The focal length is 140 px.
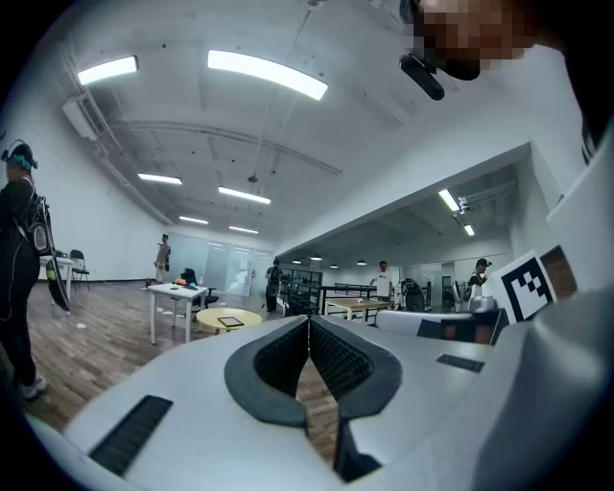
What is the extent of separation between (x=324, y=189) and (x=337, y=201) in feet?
2.618

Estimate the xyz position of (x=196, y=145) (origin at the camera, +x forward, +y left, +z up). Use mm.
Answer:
(2403, 2515, 2276)

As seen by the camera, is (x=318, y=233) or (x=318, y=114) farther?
(x=318, y=233)

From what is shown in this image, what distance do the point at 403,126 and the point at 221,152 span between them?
361.8cm

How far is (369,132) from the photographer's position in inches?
78.55

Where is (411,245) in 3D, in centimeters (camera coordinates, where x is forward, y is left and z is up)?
(618.3, -499.9, 4.3)

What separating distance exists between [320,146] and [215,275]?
6295 mm

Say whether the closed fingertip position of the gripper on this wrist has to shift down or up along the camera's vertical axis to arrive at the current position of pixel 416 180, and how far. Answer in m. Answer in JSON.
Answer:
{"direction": "up", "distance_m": 0.813}

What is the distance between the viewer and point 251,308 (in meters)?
4.206

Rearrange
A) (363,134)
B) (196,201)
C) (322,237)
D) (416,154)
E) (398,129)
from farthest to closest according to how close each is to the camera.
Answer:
(196,201) → (322,237) → (363,134) → (398,129) → (416,154)

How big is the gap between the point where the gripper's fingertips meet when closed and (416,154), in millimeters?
2179

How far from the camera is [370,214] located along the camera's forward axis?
2.081m

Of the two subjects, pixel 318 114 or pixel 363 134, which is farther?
pixel 363 134

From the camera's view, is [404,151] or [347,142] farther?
[347,142]

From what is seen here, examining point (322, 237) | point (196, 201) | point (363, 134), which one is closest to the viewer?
point (363, 134)

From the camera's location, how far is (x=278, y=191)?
4327 mm

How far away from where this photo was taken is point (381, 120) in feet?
5.625

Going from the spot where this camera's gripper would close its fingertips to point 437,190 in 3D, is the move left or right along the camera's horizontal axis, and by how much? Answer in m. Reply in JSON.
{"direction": "right", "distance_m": 1.476}

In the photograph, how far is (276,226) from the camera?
7.051m

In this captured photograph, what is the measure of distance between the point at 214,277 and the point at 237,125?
5.880m

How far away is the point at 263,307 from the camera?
459.8cm

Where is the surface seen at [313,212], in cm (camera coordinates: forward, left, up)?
(389.2, -14.8, 91.5)

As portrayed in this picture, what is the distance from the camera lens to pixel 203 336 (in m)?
1.863

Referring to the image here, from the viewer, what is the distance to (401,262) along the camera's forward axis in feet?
20.490

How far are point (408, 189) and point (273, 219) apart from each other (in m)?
5.945

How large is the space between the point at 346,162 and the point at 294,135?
1.207 metres

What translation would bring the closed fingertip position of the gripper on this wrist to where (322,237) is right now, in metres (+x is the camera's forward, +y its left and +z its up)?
(3.323, -0.350, 0.257)
